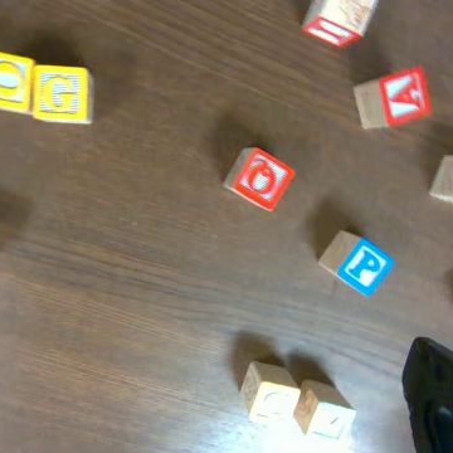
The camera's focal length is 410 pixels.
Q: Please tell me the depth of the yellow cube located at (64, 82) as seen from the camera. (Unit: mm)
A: 240 millimeters
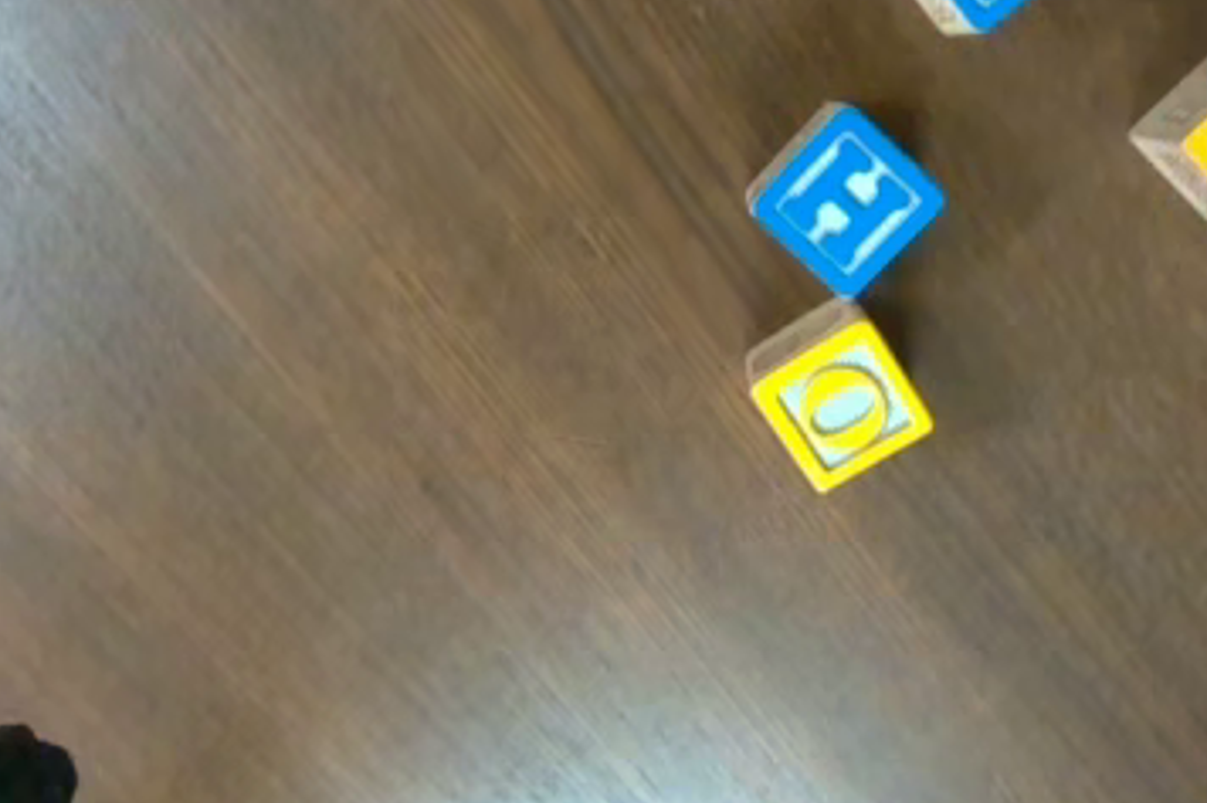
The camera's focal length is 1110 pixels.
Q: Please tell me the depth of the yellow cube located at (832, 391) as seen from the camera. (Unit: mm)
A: 245 millimeters
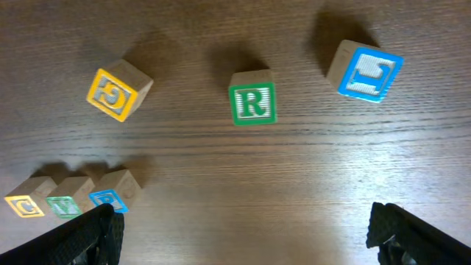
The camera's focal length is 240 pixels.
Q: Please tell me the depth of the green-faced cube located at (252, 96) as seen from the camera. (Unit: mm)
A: 162 millimeters
